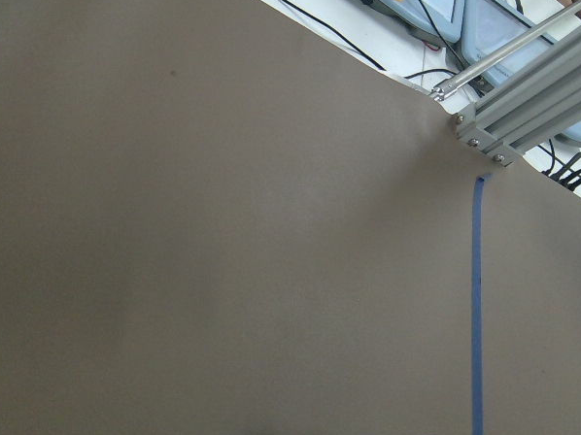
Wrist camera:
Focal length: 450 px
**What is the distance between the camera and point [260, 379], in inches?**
9.9in.

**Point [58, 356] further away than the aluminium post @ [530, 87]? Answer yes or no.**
No.

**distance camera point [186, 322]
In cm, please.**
24.5cm.

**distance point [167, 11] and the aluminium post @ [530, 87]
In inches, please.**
11.3in.

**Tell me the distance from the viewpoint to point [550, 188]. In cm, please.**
47.0cm.

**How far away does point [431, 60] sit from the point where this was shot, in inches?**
25.9in.

